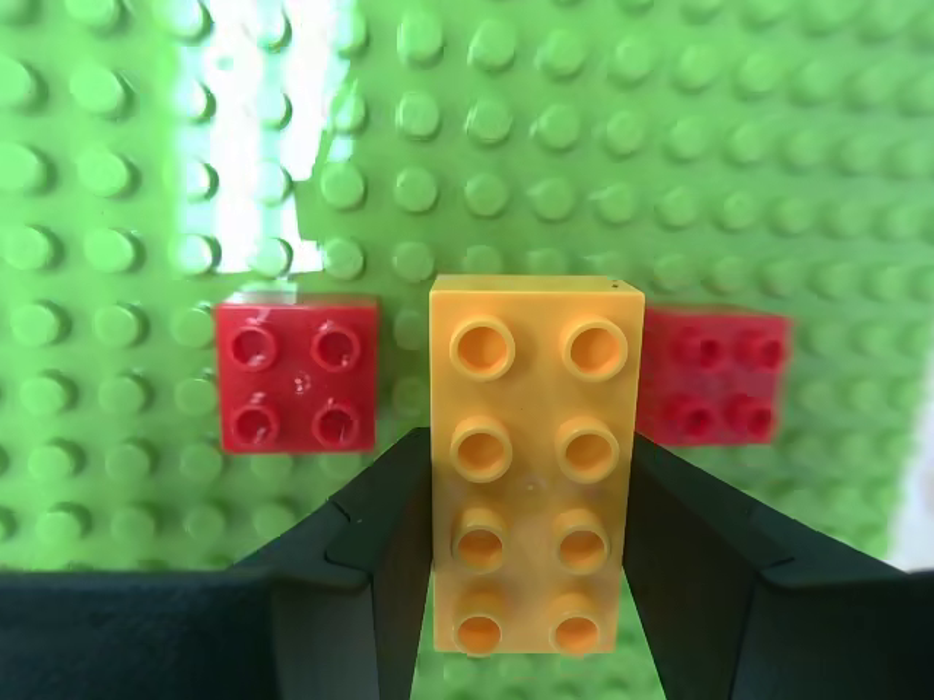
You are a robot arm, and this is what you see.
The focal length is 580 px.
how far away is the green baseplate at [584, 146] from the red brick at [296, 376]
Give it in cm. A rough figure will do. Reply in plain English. Measured point to point, the red brick at [296, 376] and the green baseplate at [584, 146] are 9 cm apart.
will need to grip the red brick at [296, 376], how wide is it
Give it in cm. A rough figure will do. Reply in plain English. The true width of the red brick at [296, 376] is 3 cm.
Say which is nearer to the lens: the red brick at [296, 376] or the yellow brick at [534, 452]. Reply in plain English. The red brick at [296, 376] and the yellow brick at [534, 452] differ in depth, and the closer of them is the yellow brick.
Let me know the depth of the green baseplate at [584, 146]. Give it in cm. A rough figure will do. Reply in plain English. The green baseplate at [584, 146] is at a depth of 14 cm.
